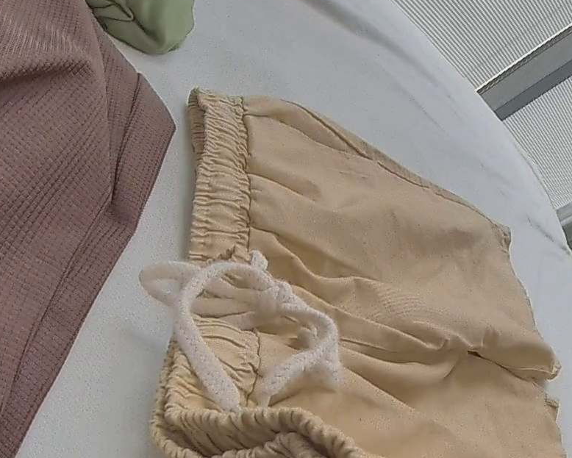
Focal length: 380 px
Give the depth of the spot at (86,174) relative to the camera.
About 16.4 centimeters.

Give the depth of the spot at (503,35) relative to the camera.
About 118.2 centimeters.

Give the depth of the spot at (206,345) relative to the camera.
About 13.4 centimeters.

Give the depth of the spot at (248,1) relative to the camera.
About 37.5 centimeters.

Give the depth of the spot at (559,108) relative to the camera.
About 126.4 centimeters.

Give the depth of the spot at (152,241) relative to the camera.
About 18.4 centimeters.

